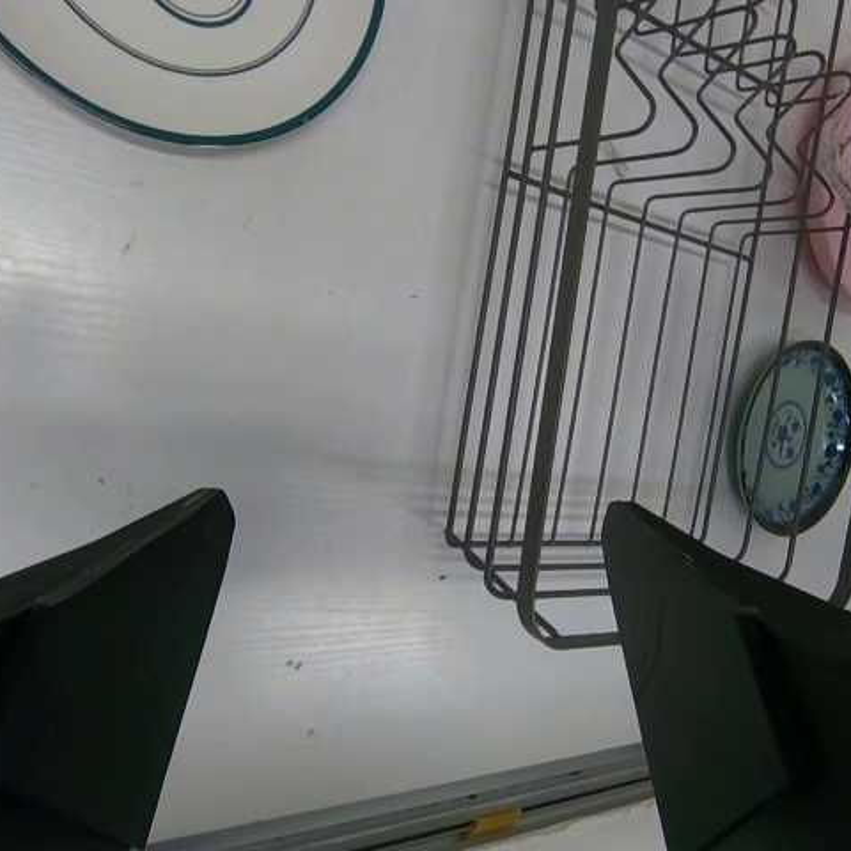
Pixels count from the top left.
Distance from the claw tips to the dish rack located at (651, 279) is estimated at 34.2 centimetres.
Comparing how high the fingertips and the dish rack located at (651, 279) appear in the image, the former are lower.
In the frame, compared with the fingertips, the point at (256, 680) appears lower.
